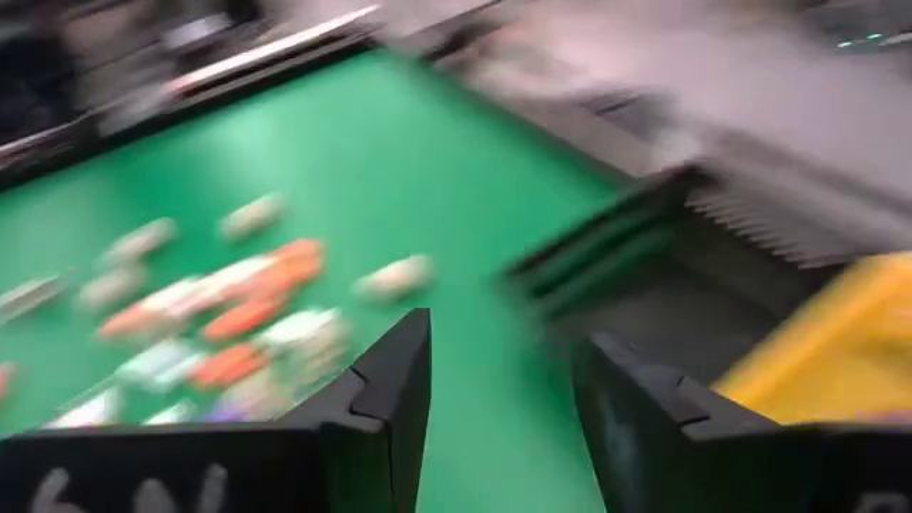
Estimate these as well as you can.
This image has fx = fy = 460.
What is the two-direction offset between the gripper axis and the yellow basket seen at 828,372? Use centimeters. Move 16.2 centimeters right and 7.0 centimeters down.
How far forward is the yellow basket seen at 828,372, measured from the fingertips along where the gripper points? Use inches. Estimated 3.4 inches.
